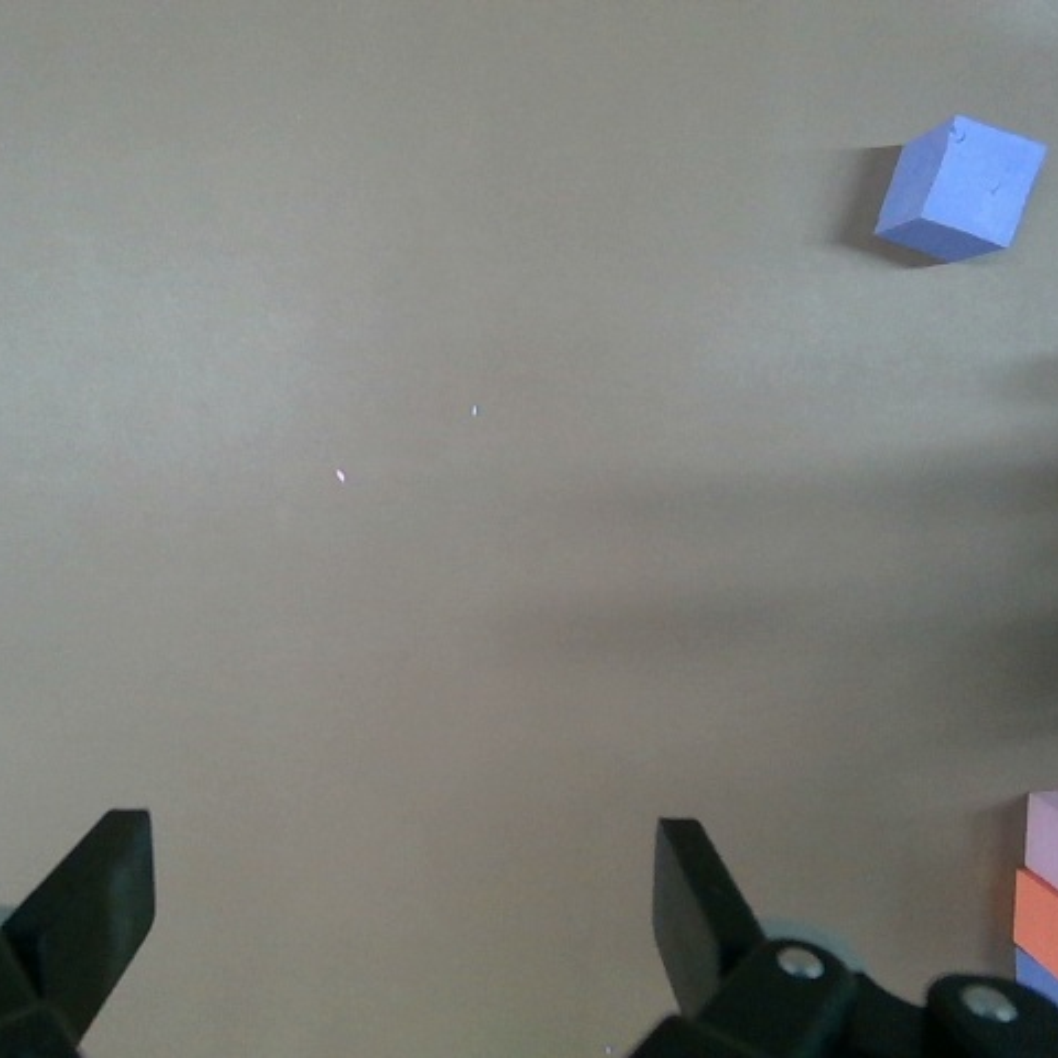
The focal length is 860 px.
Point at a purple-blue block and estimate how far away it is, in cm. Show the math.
Location: (964, 177)
Edge pixels: (895, 168), (1020, 211)
Span in pixels = sqrt((1020 - 895)**2 + (211 - 168)**2) = 132 px
Real span ~ 8.1 cm
Depth = focal length * real span / span in pixels = 860 * 8.1 / 132 = 52.8 cm
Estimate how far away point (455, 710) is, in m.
0.608
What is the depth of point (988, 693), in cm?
61.8
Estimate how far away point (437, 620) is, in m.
0.598
